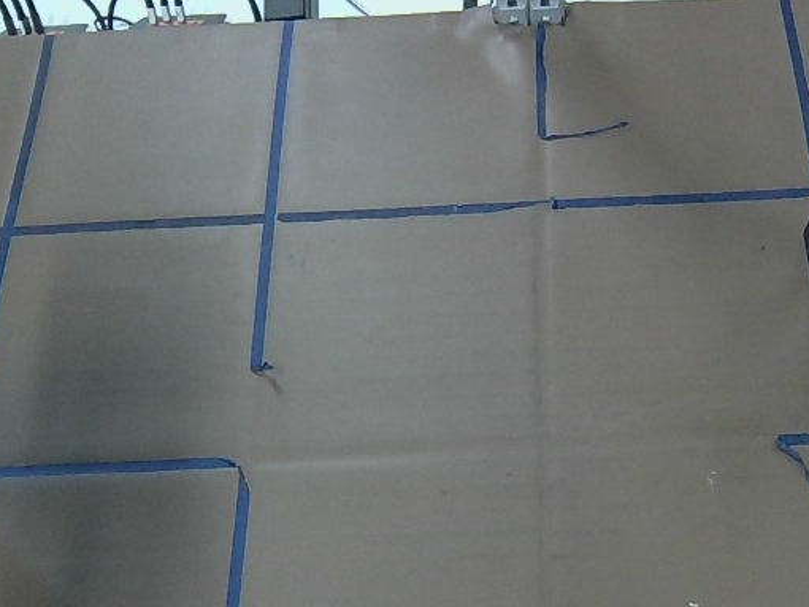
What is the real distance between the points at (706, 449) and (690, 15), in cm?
46.0
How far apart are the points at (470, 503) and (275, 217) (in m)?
0.334
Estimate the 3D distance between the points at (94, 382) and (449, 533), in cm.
33.9
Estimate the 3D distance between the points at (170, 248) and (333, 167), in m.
0.164
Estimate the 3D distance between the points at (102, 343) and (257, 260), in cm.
15.0
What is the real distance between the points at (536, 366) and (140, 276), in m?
0.368
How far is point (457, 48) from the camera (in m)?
1.064
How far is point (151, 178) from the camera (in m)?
1.027
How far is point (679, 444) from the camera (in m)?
0.876
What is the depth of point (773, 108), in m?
1.010
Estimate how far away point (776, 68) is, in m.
1.033
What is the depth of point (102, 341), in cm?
95.1
